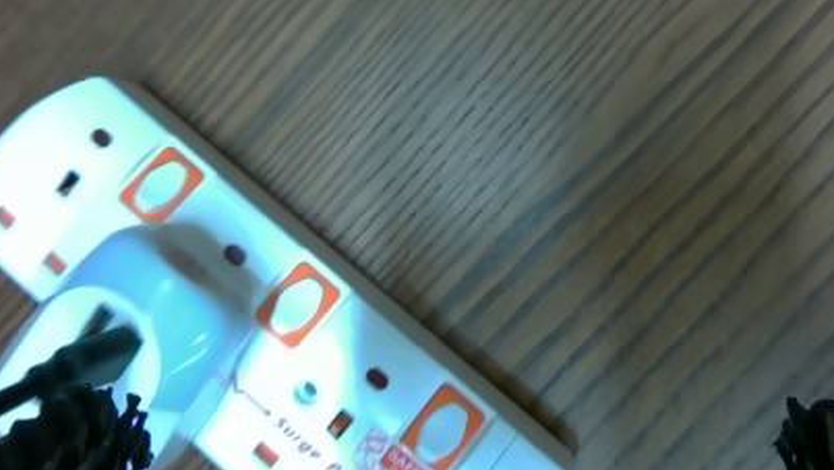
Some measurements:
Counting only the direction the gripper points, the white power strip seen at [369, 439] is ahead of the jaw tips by 7 cm.
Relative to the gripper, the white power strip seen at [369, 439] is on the left.
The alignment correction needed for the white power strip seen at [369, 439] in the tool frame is 3 cm left and 7 cm down.
